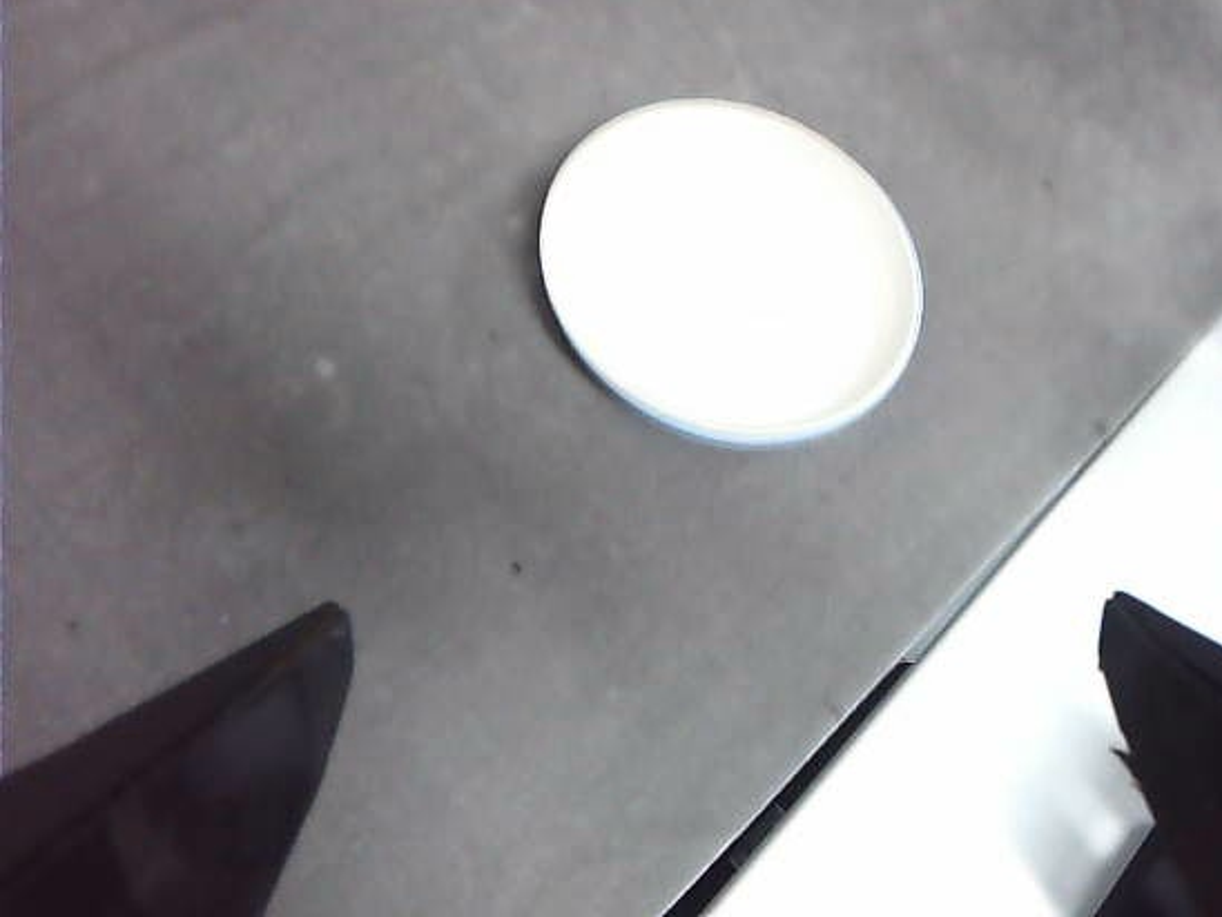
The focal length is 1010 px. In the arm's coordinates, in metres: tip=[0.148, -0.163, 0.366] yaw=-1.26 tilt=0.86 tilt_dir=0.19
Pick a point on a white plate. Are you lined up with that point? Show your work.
White plate: pixel (730, 268)
Where the gripper would land, going straight down: (614, 847)
Gap right in the image ≈ 0.047 m
Gap up in the image ≈ 0.286 m
Image right, in the arm's axes = (cos(yaw), sin(yaw)) = (cos(-1.26), sin(-1.26)) = (0.306, -0.952)
Image up, in the arm's axes = (-sin(yaw), cos(yaw)) = (0.952, 0.306)
Move = gap right × image right + gap up × image up = 0.047 × (0.306, -0.952) + 0.286 × (0.952, 0.306) = (0.287, 0.043) m
Target = tip + move = (0.148, -0.163) + (0.287, 0.043) = (0.435, -0.120) m
Distance to move = √(0.287² + 0.043²) = 0.290 m
Lined up (within 0.02 m)? 0.290 ≥ 0.02, so no
